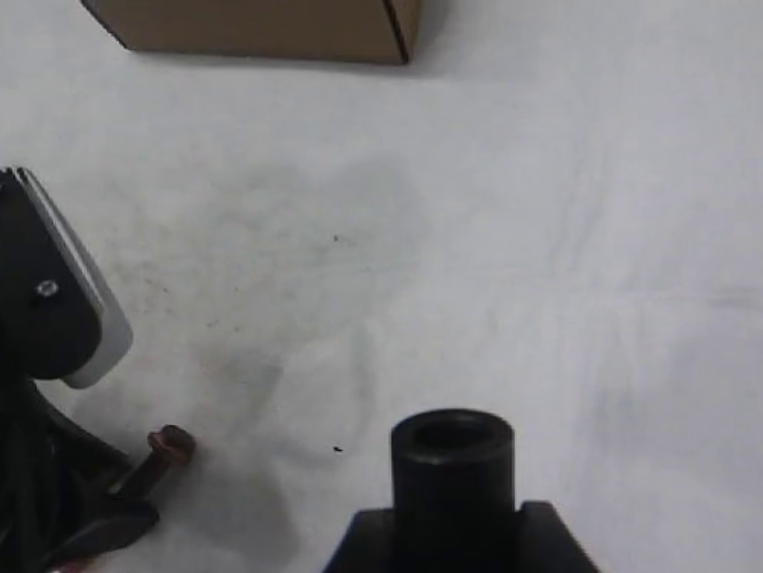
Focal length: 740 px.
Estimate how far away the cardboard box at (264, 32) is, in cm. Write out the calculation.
Real size: about 14.5 cm
Edge pixels: (110, 32), (416, 32)
Apparent size = 416 - 110 = 306 px
Depth = focal length * real size / apparent size = 740 * 14.5 / 306 = 35.1 cm
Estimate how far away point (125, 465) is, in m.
0.314
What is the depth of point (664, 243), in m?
0.309
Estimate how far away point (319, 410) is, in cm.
31.6
